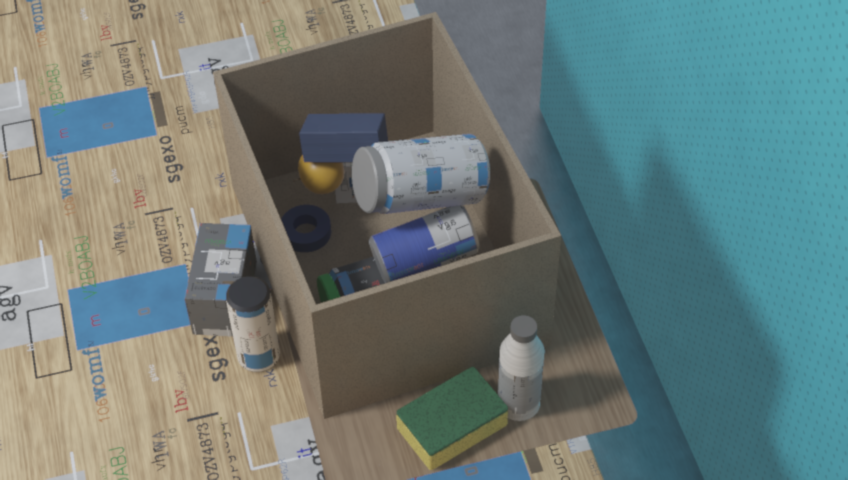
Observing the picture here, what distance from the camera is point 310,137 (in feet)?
6.24

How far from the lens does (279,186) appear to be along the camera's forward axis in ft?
6.80

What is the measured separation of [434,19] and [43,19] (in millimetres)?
676

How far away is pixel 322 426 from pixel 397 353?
13.6 centimetres

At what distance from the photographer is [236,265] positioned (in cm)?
189.4

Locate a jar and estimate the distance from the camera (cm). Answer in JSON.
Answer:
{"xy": [420, 174], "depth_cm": 176.4}

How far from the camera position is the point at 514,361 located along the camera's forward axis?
1.75m

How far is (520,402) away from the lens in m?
1.80

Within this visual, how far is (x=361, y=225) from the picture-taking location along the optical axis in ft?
6.65

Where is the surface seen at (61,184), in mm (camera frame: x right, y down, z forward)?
(-498, -76, 2085)

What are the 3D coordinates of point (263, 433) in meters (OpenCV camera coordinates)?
(-0.194, 0.233, 1.831)

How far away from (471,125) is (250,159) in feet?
0.98

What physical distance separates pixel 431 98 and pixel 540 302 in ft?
1.29

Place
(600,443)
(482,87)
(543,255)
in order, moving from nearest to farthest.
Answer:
(543,255)
(600,443)
(482,87)

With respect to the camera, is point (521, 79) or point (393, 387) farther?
point (521, 79)

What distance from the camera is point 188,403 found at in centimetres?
186.0

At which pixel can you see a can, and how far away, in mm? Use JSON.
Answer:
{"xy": [424, 243], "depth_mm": 1816}

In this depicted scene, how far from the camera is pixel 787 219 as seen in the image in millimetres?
2003
